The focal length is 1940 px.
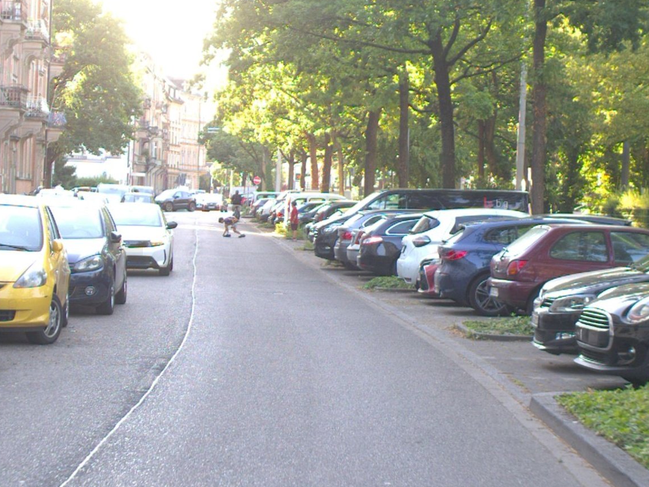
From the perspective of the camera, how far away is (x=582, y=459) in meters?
12.1

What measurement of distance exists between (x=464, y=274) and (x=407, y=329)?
11.1ft

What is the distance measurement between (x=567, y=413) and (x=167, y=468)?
147 inches

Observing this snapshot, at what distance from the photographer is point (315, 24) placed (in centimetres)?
4869

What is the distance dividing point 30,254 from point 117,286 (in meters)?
4.47

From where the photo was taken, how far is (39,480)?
35.4 feet

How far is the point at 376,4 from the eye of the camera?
145 ft

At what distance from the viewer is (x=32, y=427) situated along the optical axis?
1325 cm

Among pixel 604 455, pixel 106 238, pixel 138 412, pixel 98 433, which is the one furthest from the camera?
pixel 106 238

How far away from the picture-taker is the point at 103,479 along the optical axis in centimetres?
1081

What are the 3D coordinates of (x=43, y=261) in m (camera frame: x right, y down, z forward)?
(-2.91, 0.18, 19.97)

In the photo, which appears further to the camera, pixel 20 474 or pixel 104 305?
pixel 104 305

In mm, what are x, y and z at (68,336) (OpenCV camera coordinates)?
(-2651, 958, 19993)

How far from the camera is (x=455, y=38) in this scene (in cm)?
4872

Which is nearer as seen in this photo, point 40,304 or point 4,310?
point 4,310

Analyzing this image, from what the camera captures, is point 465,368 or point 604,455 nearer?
point 604,455

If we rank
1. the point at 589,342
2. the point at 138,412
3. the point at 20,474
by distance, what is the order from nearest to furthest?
the point at 20,474 → the point at 138,412 → the point at 589,342

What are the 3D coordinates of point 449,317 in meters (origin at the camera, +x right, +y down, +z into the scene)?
(1.81, 1.07, 27.99)

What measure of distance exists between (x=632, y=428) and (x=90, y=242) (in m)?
13.8

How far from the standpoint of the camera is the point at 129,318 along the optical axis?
24.6m

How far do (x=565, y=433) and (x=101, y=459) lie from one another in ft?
11.6

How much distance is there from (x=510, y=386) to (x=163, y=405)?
12.6 feet

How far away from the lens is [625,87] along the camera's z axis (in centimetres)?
6302
